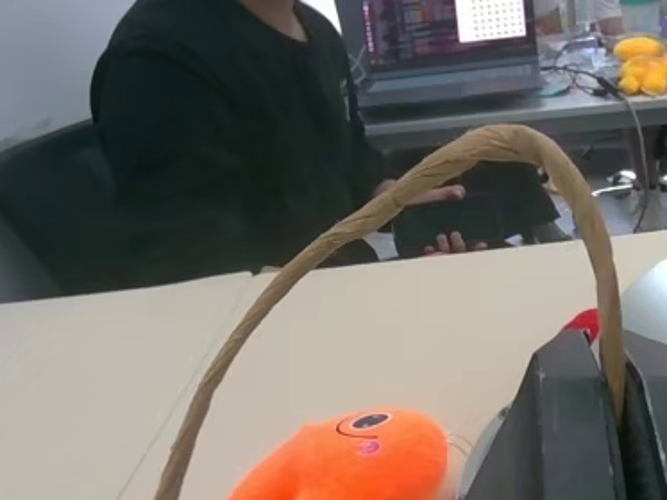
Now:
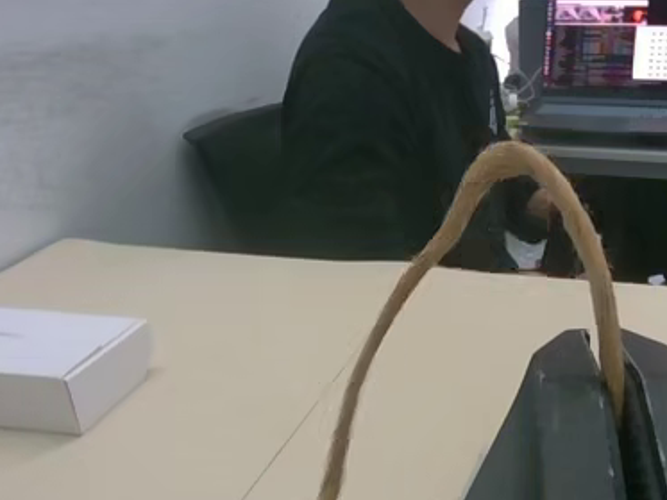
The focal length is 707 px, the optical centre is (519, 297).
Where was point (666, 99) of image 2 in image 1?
[497, 58]
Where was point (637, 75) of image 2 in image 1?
[464, 39]
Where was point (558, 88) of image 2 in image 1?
[386, 63]
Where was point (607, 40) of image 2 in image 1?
[426, 7]
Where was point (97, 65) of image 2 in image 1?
out of view
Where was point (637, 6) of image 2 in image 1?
out of view
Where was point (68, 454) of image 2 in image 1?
out of view
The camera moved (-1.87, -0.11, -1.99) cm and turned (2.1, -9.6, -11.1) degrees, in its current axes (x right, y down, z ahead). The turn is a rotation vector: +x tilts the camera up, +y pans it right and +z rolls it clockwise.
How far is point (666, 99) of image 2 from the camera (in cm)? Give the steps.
Match in image 1: (497, 58)
Lens distortion: small
Without the rotation = (497, 58) rotated by (-2.1, 9.6, 11.1) degrees = (659, 95)
Disparity in x = 659 - 666 = -7 px, too small to triangulate
Estimated depth ~ 124.8 cm
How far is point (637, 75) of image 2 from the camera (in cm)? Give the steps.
Match in image 1: (464, 39)
Lens distortion: small
Without the rotation = (464, 39) rotated by (-2.1, 9.6, 11.1) degrees = (630, 72)
Disparity in x = 630 - 637 = -7 px, too small to triangulate
Estimated depth ~ 124.6 cm
